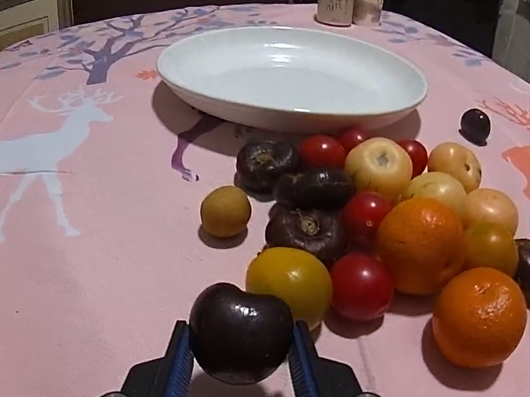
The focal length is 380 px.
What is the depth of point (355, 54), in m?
0.389
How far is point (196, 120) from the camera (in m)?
0.304
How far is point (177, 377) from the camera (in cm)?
8.9
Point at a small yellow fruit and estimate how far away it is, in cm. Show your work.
Position in the image: (226, 208)
Opposite edges: (221, 187), (230, 237)
Span in pixels = sqrt((230 - 221)**2 + (237 - 187)**2) = 51 px
Physical span ~ 2.7 cm
Depth = focal length * physical span / span in pixels = 380 * 2.7 / 51 = 20.1 cm
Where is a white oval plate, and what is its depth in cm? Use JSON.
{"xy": [267, 78], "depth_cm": 36.0}
